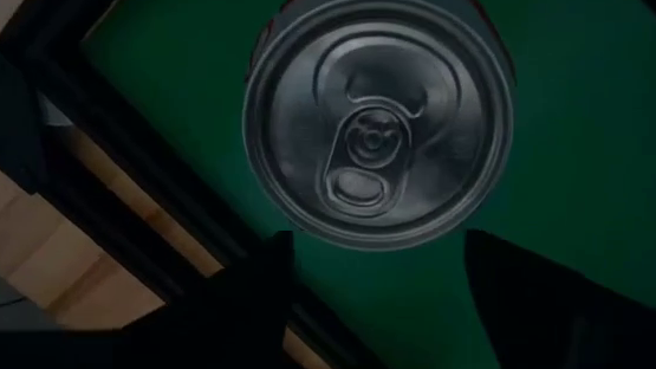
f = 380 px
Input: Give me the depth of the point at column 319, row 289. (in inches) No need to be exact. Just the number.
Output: 10
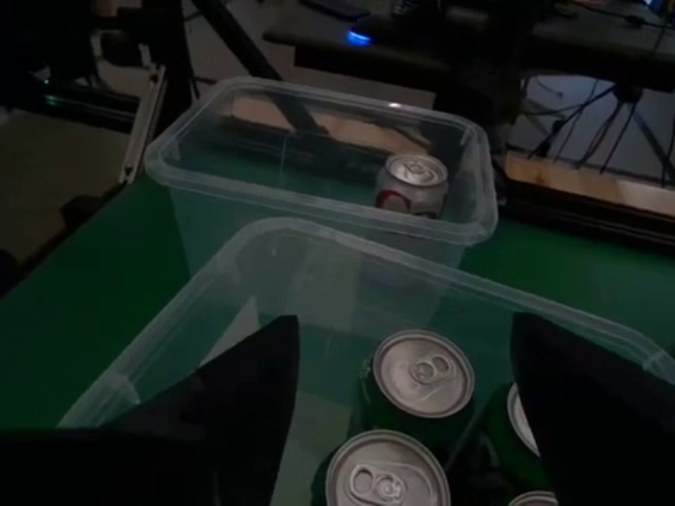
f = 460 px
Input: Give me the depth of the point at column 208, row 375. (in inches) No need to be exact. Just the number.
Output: 3
